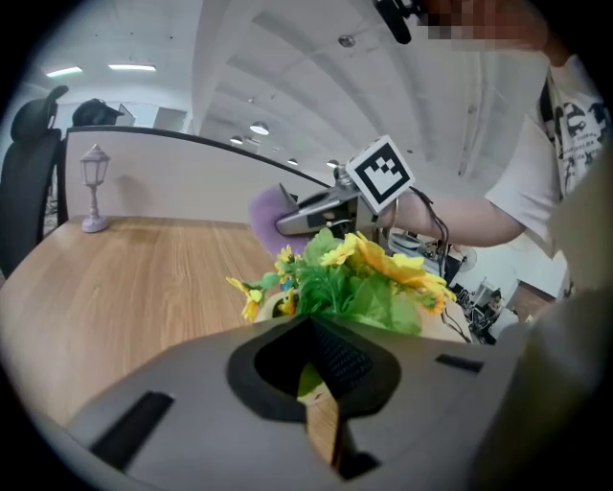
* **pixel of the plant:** column 356, row 283
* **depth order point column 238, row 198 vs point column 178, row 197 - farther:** point column 238, row 198
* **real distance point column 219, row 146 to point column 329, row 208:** 421 mm
